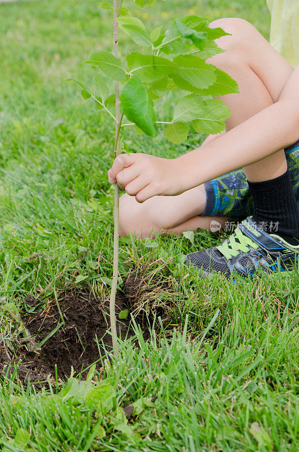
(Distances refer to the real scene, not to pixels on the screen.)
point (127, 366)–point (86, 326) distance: 5.5 inches.
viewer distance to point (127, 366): 34.6 inches.
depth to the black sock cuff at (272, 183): 42.5 inches.
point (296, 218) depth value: 43.7 inches.
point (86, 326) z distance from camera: 39.2 inches.
